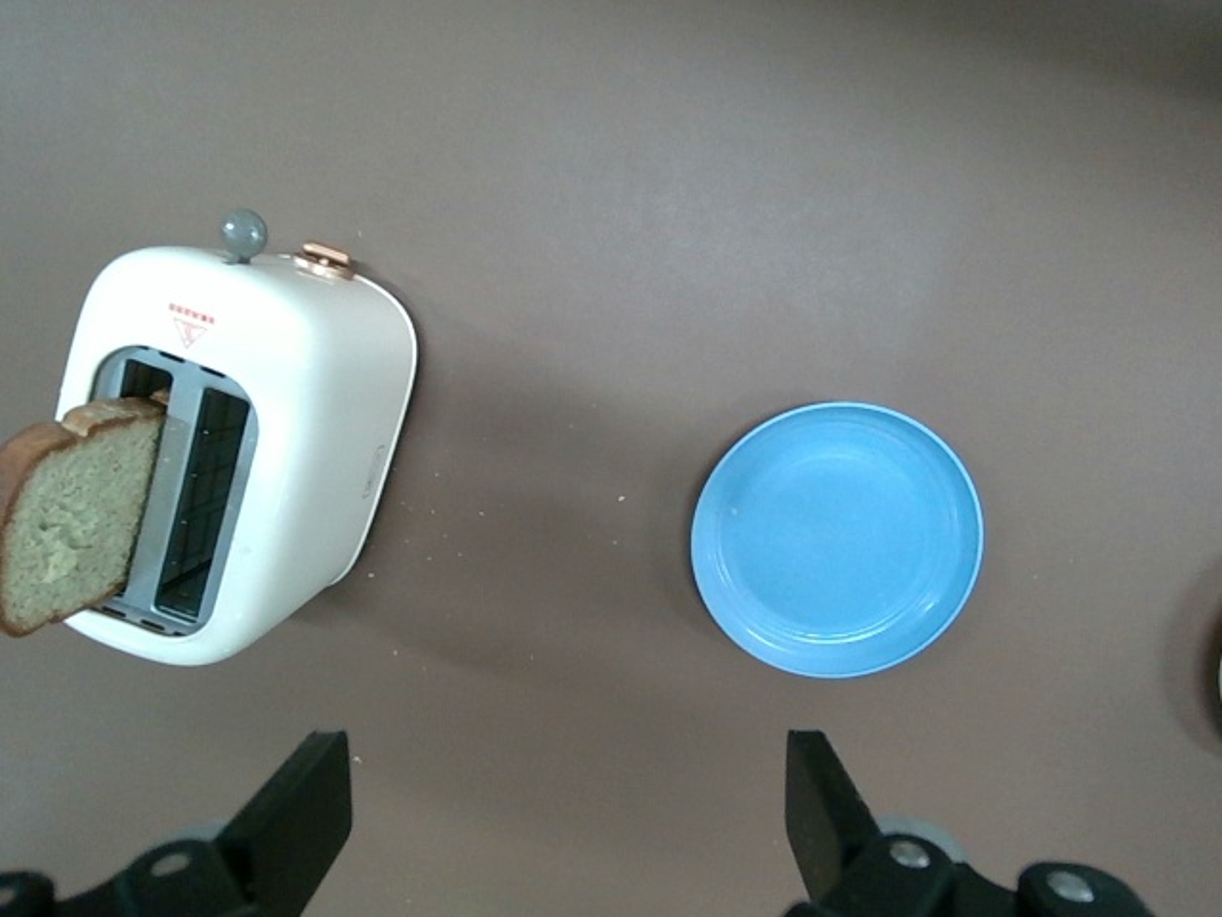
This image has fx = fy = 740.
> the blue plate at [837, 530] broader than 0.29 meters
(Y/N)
N
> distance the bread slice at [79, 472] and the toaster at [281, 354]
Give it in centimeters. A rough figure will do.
Just about 10 centimeters.
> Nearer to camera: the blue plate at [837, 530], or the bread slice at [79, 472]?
The closer one is the bread slice.
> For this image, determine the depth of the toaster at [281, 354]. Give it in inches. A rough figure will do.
14 inches.
